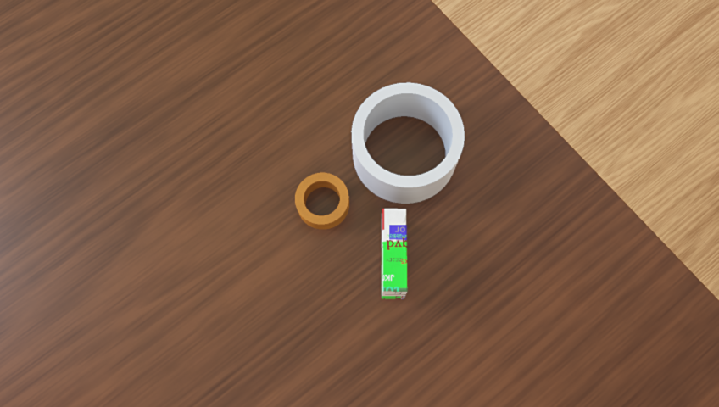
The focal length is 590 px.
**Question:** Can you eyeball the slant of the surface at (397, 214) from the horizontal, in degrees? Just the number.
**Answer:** 1

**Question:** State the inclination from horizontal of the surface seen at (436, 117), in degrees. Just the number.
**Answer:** 90

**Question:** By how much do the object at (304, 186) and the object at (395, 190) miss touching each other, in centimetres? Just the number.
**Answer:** 1.7

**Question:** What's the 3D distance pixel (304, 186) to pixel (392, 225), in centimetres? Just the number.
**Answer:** 9.2

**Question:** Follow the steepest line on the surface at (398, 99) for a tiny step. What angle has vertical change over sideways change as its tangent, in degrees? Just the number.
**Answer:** 90

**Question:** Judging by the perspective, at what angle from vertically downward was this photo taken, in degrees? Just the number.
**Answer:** 16

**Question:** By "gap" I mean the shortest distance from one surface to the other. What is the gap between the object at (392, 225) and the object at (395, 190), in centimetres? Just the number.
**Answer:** 1.8

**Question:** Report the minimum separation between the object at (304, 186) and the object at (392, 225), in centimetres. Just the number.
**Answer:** 3.2

